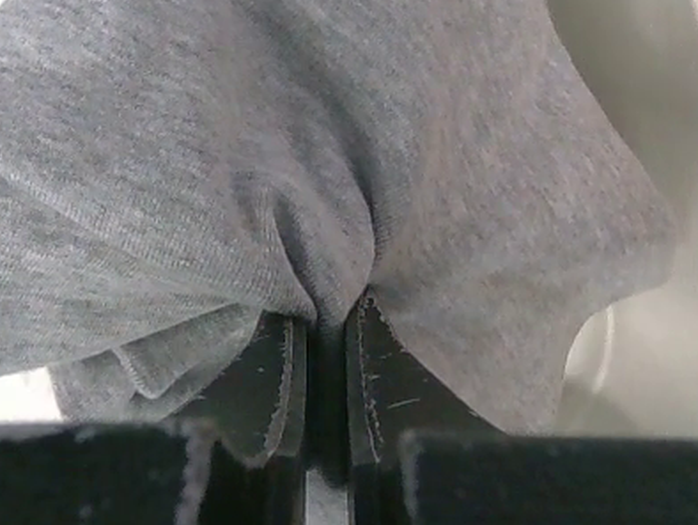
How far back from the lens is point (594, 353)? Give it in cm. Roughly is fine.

The camera is 29 cm from point (594, 353).

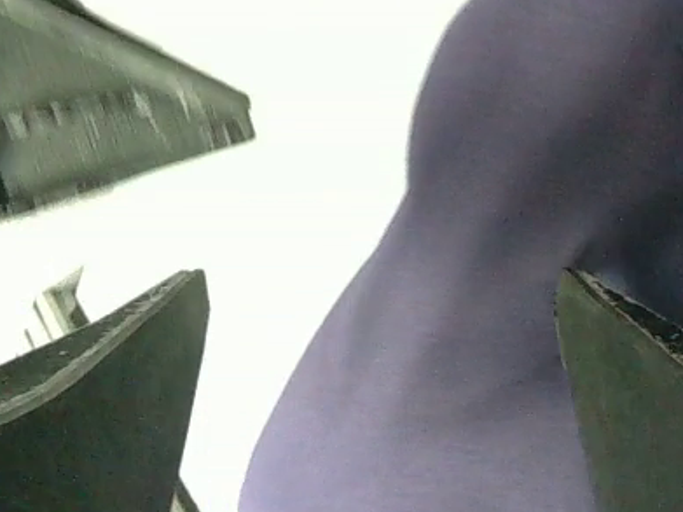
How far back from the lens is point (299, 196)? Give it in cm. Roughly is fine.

The camera is 33 cm from point (299, 196).

